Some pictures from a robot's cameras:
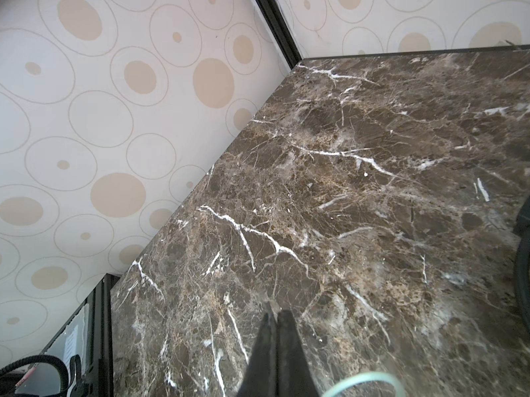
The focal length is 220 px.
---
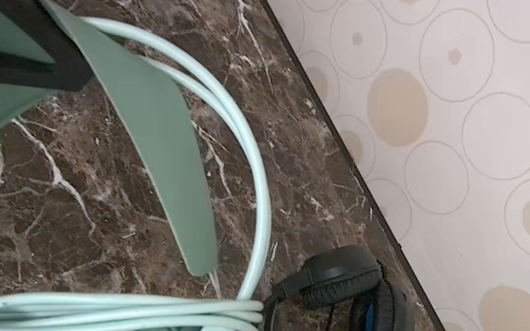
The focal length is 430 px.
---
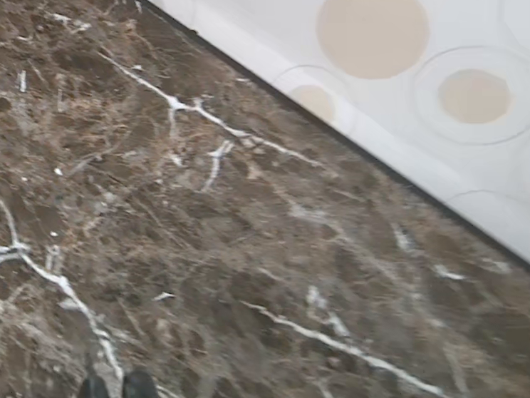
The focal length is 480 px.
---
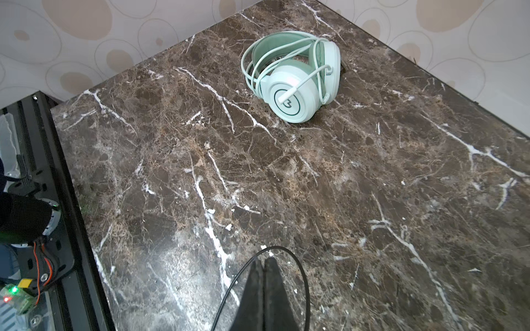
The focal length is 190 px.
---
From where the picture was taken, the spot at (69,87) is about 45.4 centimeters away.
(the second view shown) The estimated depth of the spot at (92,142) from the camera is 50.0 centimeters.
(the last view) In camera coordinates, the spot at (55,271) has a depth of 26.7 centimeters.
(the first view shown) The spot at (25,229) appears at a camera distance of 47.7 centimeters.
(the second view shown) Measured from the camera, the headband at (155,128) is 19.8 centimeters away.
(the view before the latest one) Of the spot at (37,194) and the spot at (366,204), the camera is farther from the spot at (366,204).
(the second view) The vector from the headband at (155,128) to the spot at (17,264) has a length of 29.6 centimeters.
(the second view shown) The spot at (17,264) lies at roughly 41.8 centimeters from the camera.
